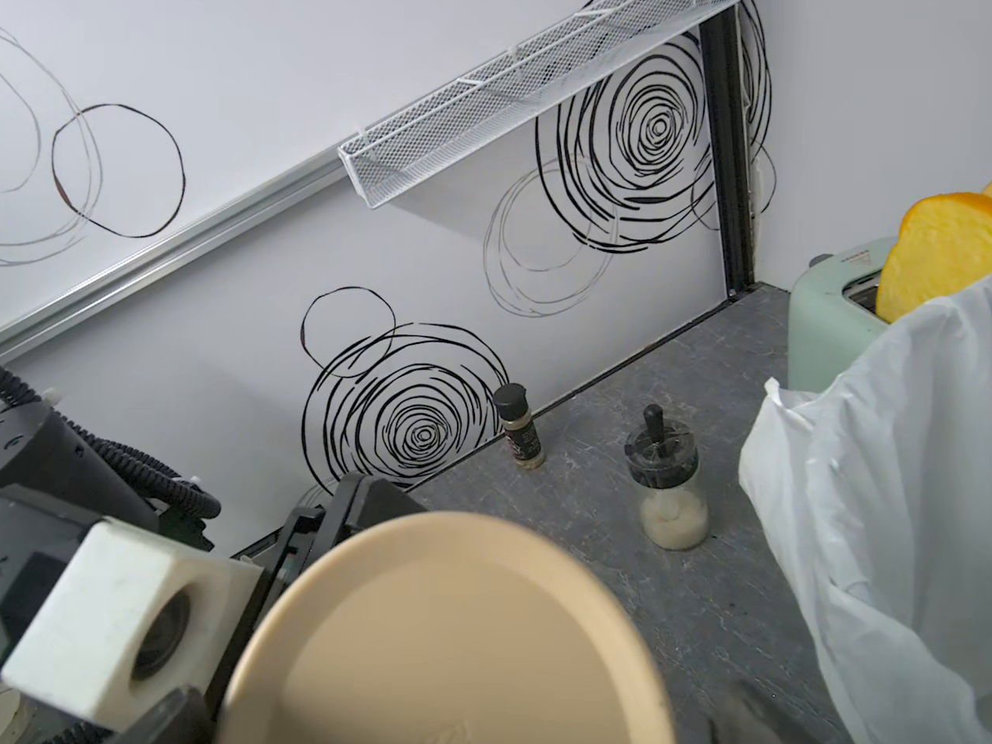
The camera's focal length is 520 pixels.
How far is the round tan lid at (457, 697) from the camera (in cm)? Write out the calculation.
Real size ~ 7.5 cm
Endpoints: (226, 697), (666, 697)
Size in the image = 666 - 226 = 440 px
Depth = focal length * real size / size in the image = 520 * 7.5 / 440 = 8.9 cm
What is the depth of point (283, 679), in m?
0.090
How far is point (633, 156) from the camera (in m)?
0.697
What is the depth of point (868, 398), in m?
0.218
